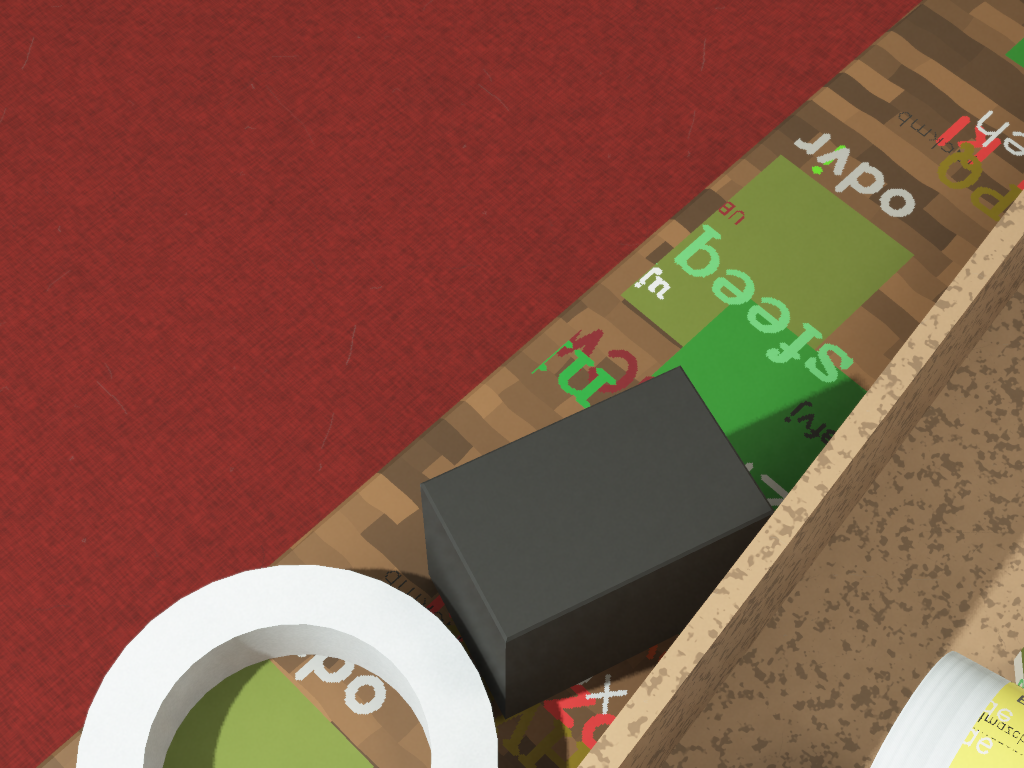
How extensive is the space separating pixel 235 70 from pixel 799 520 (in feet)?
3.479

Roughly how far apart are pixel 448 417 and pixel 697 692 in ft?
0.420

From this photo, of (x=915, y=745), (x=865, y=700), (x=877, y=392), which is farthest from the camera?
(x=865, y=700)

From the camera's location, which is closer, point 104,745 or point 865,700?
point 104,745

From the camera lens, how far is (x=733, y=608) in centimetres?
41.5

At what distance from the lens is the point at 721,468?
447mm

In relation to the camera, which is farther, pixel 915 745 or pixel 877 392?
pixel 877 392

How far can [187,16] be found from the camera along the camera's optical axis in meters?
1.428

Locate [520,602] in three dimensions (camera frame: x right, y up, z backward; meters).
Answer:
(0.002, -0.055, -0.428)

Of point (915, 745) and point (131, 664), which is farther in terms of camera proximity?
point (131, 664)

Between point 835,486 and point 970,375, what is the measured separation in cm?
11.4

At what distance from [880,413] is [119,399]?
35.24 inches

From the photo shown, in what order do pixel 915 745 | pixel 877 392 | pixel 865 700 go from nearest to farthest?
pixel 915 745 → pixel 877 392 → pixel 865 700

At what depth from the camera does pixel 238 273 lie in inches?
51.32

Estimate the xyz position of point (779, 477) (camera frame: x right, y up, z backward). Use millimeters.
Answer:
(81, -28, -515)

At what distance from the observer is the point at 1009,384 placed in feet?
1.732

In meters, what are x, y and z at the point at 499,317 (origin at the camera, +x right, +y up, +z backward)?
(-0.009, 0.050, -1.286)

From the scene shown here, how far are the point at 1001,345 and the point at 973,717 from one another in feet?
0.594

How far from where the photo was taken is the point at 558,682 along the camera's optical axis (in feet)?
1.550

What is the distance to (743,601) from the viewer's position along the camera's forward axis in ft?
1.363

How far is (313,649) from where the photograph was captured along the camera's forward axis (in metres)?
0.483

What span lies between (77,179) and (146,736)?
0.963 meters

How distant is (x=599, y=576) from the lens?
17.00 inches
